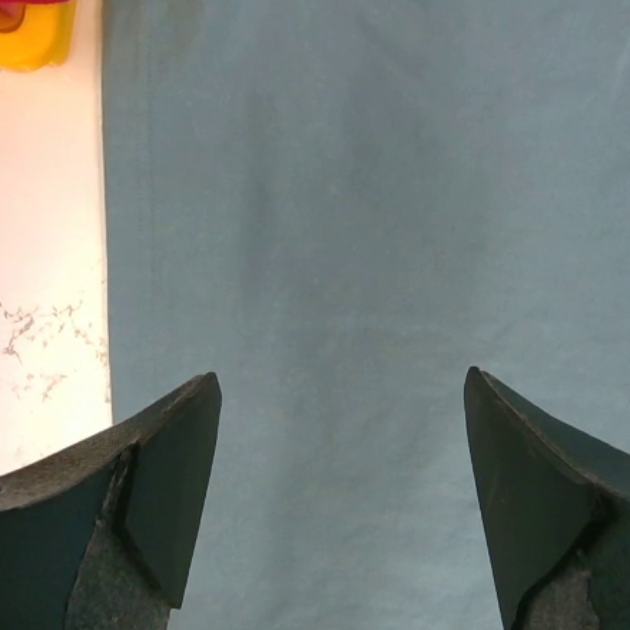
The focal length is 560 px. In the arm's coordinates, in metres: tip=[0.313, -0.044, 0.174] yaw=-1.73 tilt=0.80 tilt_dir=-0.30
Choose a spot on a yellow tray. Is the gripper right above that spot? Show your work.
Yellow tray: at (37, 43)
Going straight down, the gripper lands at: (298, 323)
Gap right in the picture ≈ -0.105 m
Gap up in the picture ≈ 0.118 m
Picture right, in the arm's axes = (cos(yaw), sin(yaw)) = (cos(-1.73), sin(-1.73)) = (-0.159, -0.987)
Picture up, in the arm's axes = (-sin(yaw), cos(yaw)) = (0.987, -0.159)
Move = gap right × picture right + gap up × picture up = -0.105 × (-0.159, -0.987) + 0.118 × (0.987, -0.159) = (0.133, 0.085) m
New position = tip + move = (0.313, -0.044) + (0.133, 0.085) = (0.446, 0.041) m
Length of the move = √(0.133² + 0.085²) = 0.158 m
Lined up (within 0.02 m)? 0.158 ≥ 0.02, so no
